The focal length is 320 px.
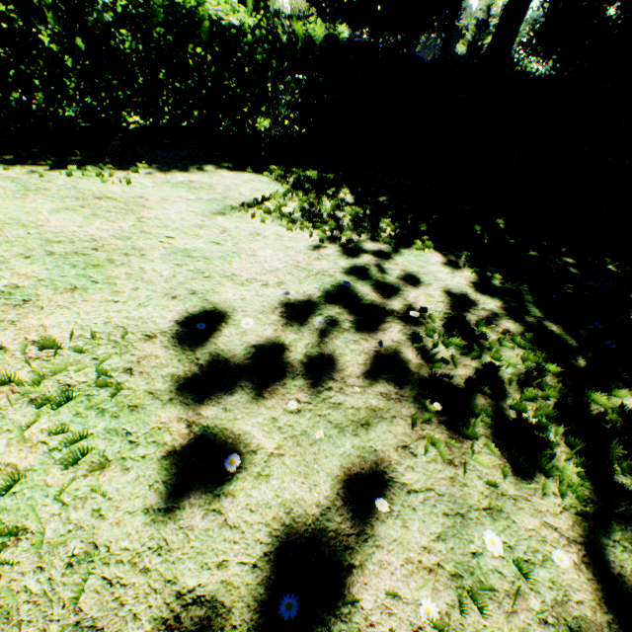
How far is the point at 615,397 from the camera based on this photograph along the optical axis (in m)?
2.37

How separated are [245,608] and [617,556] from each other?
1711mm

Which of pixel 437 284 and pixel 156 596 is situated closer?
pixel 156 596

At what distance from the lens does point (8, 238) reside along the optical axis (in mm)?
2709

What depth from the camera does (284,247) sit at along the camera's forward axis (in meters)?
3.43

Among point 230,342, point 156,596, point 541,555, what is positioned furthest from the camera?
point 230,342

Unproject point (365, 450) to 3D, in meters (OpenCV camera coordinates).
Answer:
(0.27, 0.74, 1.73)

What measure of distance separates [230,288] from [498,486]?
2.25 meters

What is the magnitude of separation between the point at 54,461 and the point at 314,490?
1249mm

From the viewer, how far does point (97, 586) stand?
47.4 inches

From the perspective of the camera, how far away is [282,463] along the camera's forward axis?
162 centimetres

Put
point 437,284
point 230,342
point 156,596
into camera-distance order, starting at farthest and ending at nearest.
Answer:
point 437,284 > point 230,342 > point 156,596

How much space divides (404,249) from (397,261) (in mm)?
398

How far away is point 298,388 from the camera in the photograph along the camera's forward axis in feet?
6.59

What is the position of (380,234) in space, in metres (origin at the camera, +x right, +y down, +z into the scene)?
(0.85, -1.07, 4.13)

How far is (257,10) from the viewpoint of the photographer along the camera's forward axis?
40.3 m

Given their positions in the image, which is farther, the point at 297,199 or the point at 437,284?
the point at 297,199

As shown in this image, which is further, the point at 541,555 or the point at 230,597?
the point at 541,555

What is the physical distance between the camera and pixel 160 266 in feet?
9.04

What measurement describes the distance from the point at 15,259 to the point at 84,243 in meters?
0.49

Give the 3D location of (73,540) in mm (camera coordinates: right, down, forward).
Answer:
(-994, 921, 1296)

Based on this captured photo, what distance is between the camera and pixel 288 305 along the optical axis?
261 cm

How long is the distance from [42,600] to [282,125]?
799cm
